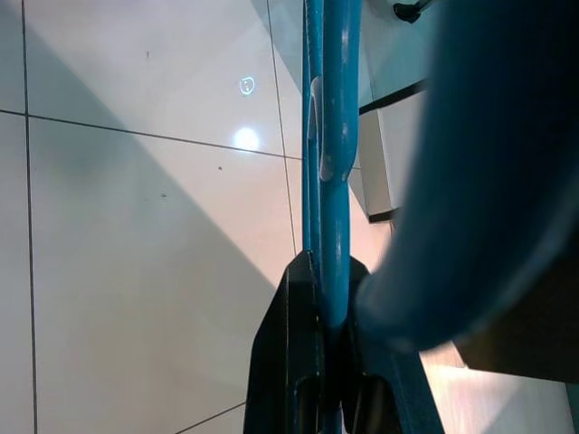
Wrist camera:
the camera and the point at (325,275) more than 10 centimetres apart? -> No
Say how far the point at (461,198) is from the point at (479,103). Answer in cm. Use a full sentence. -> The distance separating the point at (461,198) and the point at (479,103) is roughly 1.6 centimetres.
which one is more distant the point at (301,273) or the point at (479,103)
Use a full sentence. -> As for the point at (301,273) and the point at (479,103), the farther away is the point at (301,273).
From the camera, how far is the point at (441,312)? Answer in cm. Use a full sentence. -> From where the picture was taken, the point at (441,312) is about 7.1 centimetres away.
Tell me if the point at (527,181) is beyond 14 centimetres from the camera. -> No
